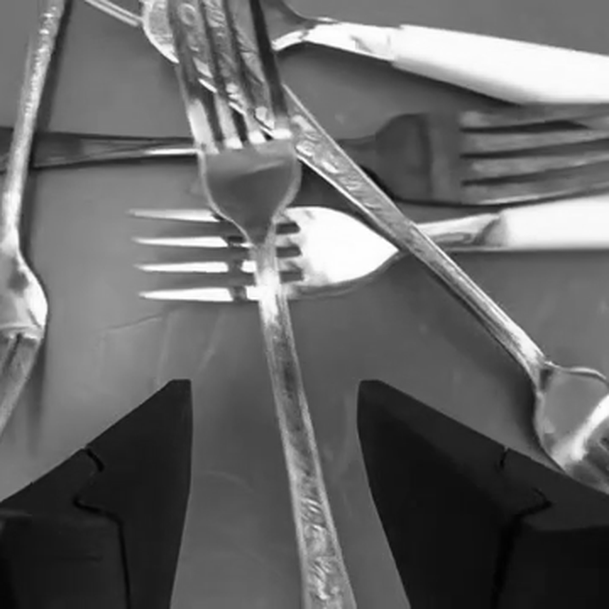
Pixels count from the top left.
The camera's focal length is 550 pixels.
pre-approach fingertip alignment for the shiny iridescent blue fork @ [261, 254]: Left: 0.001 m; up: 0.021 m.
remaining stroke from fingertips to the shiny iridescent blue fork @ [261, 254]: 0.038 m.
